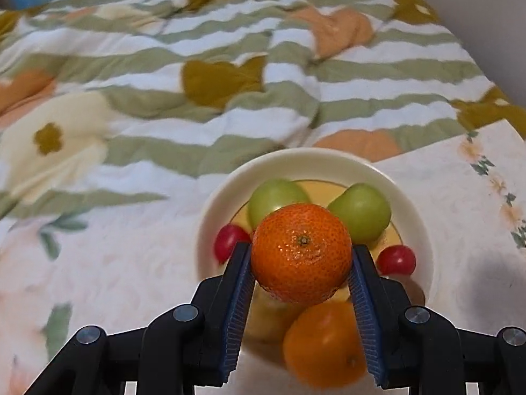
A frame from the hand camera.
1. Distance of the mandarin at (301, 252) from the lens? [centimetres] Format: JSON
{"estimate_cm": 10.0}
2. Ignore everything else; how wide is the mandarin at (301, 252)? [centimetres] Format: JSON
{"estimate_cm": 3.3}
